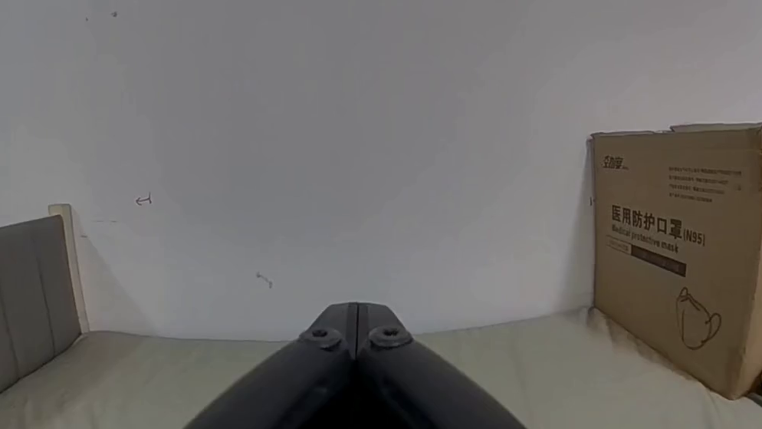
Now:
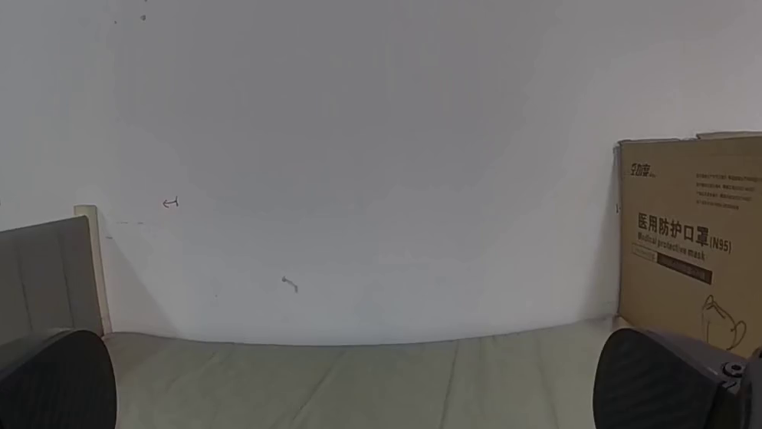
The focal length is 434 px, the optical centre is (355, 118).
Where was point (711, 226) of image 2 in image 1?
[685, 219]
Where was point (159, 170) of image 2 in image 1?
[132, 167]
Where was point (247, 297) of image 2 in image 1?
[222, 293]
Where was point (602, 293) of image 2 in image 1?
[577, 285]
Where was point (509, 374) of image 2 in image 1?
[483, 367]
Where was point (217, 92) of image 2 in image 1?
[189, 88]
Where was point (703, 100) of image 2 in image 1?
[677, 94]
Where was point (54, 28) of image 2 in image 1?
[27, 25]
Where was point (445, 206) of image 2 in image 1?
[417, 200]
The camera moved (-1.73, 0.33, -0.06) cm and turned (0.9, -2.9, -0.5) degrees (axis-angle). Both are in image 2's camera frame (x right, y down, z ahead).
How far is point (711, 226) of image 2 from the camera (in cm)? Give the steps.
Same point in image 1: (685, 219)
Lens distortion: too large to triangulate
Depth ~ 66.4 cm
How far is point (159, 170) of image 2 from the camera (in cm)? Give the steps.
Same point in image 1: (132, 167)
Lens distortion: too large to triangulate
Depth ~ 113.9 cm
